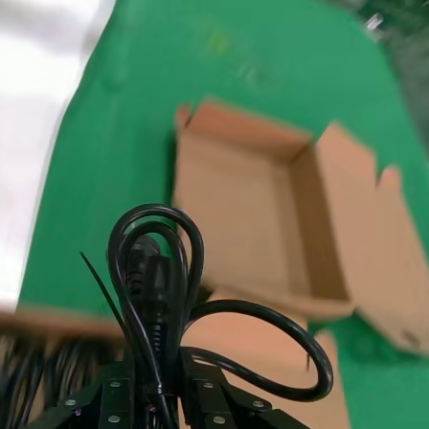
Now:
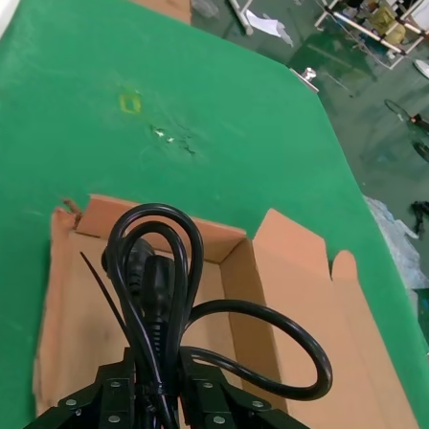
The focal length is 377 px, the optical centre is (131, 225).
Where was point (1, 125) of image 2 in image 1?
[128, 54]
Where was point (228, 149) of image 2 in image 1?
[296, 83]
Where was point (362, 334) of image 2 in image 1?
[401, 228]
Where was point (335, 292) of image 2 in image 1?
[381, 197]
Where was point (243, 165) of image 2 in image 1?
[309, 96]
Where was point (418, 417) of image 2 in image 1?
out of view
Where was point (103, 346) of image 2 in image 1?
[209, 204]
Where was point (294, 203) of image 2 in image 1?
[351, 129]
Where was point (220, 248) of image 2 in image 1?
[287, 151]
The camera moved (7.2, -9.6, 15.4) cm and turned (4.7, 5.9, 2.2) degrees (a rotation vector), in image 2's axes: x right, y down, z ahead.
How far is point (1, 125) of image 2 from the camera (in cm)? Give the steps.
Same point in image 1: (128, 54)
Lens distortion: small
With the camera's turn undone = (128, 54) rotated by (-4.7, -5.9, -2.2) degrees = (84, 90)
Disparity in x = 84 - 1 = 83 px
Pixels from centre = 84 - 131 = -47 px
Depth = (focal length × move right - pixels from centre × move ahead) / disparity = (377 × 7.2 - (-47) × 15.4) / 83 = (2714.4 - (-723.8)) / 83 = 3438.2 / 83 = 41.4 cm
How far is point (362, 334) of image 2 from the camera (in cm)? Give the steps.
Same point in image 1: (401, 228)
Lens distortion: too large to triangulate
Estimated depth ≈ 45.6 cm
